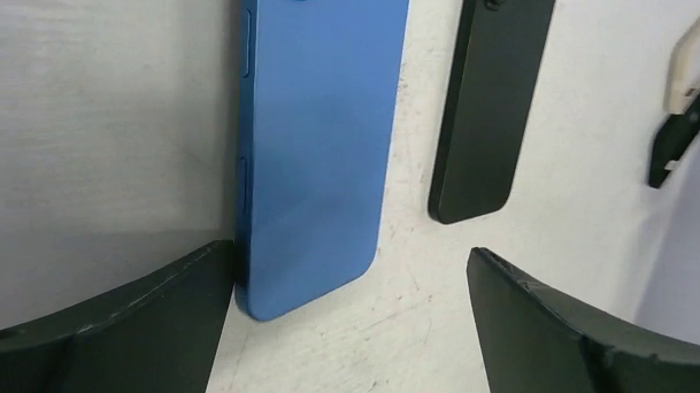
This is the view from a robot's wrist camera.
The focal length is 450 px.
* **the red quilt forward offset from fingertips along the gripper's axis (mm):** no red quilt visible
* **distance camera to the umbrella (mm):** not found
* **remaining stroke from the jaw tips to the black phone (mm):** 110
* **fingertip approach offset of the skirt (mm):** no skirt in view
